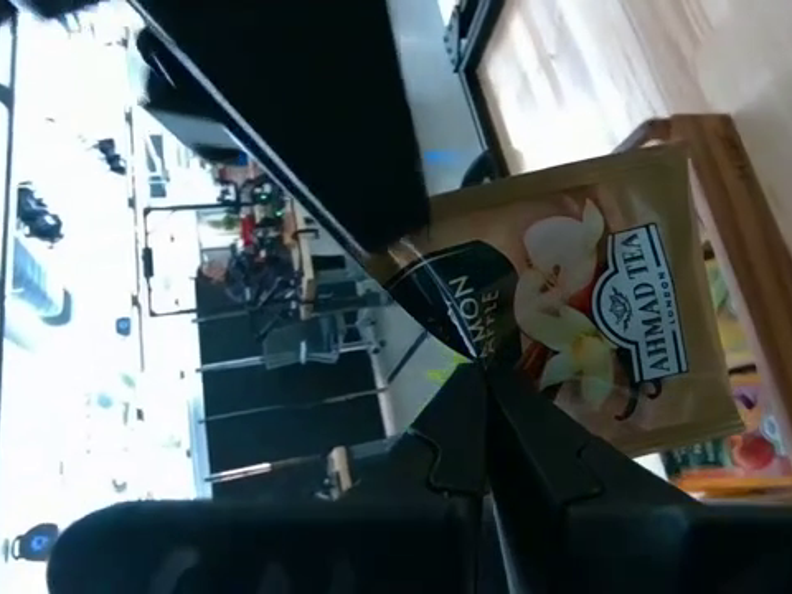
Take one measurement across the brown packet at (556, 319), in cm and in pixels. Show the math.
Actual size ~ 5.6 cm
Opposite edges: (447, 343), (709, 286)
Size in the image = sqrt((709 - 447)**2 + (343 - 286)**2) = 268 px
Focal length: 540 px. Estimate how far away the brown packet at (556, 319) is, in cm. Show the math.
Distance = focal length * actual size / size in the image = 540 * 5.6 / 268 = 11.3 cm
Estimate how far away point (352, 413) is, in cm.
458.3
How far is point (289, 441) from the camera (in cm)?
429.8
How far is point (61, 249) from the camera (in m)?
3.791
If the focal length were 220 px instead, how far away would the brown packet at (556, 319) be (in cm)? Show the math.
Distance = focal length * actual size / size in the image = 220 * 5.6 / 268 = 4.6 cm
